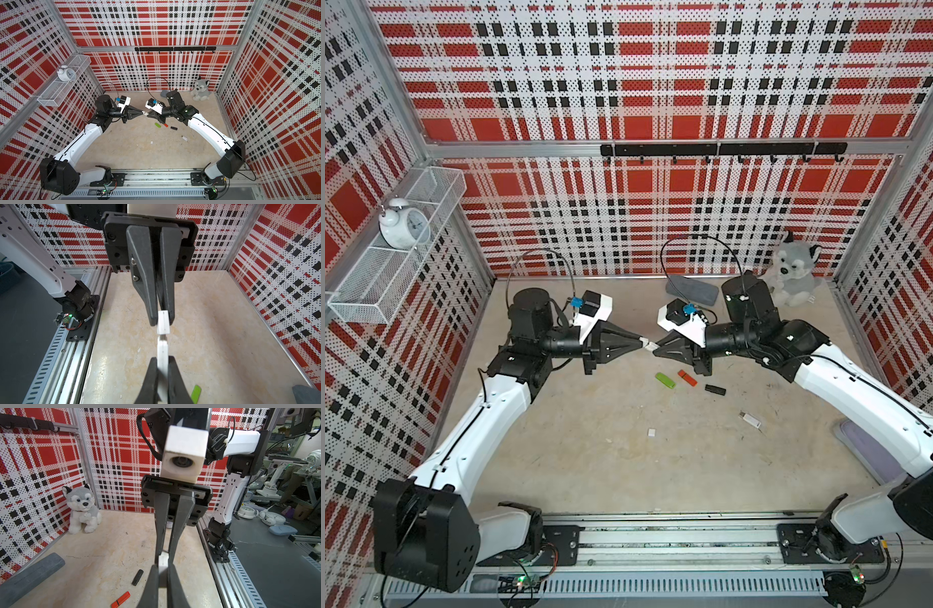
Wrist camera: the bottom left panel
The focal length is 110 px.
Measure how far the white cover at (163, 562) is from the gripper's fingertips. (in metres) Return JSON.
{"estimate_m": 0.007}
